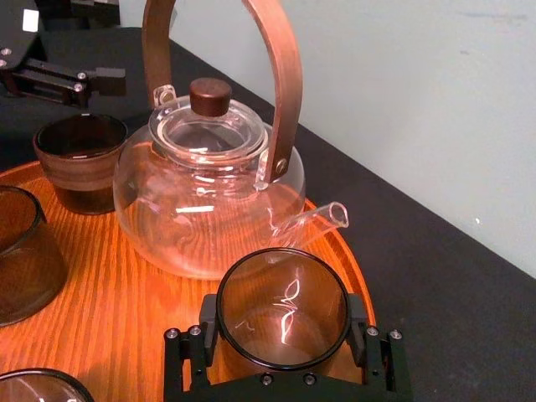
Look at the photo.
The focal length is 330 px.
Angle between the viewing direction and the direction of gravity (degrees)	50
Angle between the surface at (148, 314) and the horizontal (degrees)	0
